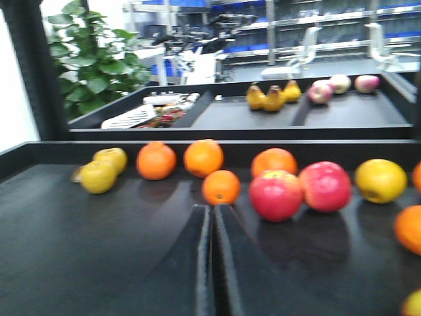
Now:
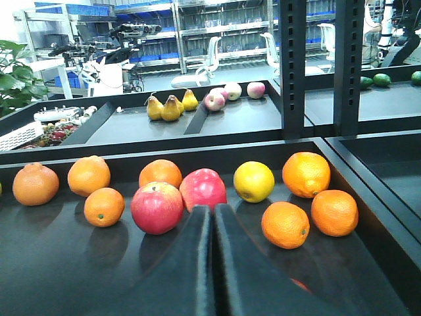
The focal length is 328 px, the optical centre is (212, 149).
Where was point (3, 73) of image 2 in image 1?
[115, 59]
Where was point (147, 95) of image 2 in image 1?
[246, 85]
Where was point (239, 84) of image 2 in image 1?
[348, 77]
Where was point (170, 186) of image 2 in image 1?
[292, 176]
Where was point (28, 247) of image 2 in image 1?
[153, 216]
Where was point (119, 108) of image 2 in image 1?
[218, 96]
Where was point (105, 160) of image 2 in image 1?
[219, 145]
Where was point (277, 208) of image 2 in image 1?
[418, 212]
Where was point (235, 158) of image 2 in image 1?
[355, 155]
